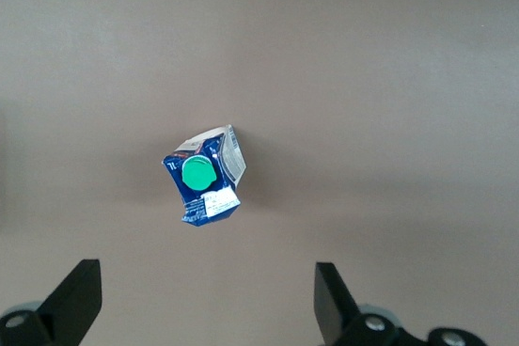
TCP to the gable-top carton at column 205, row 178 along tool axis: 19.0 centimetres
the gable-top carton at column 205, row 178 lateral side: left
